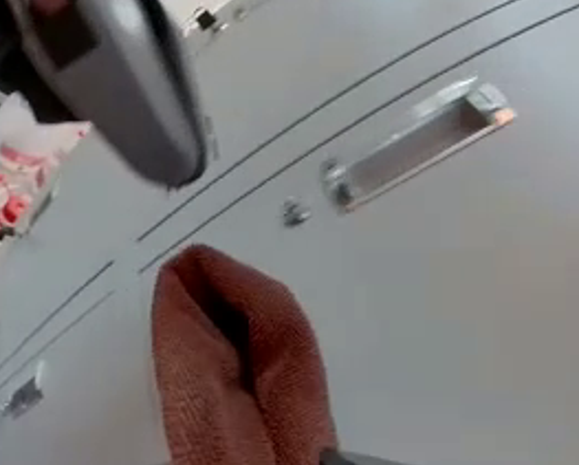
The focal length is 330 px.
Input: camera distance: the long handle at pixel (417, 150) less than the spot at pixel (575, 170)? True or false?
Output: False.
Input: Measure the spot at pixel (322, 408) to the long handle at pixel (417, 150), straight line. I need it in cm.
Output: Approximately 14.6 cm.
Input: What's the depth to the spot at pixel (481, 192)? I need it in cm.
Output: Approximately 15.3 cm.
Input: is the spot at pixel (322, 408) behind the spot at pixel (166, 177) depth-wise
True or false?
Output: False.
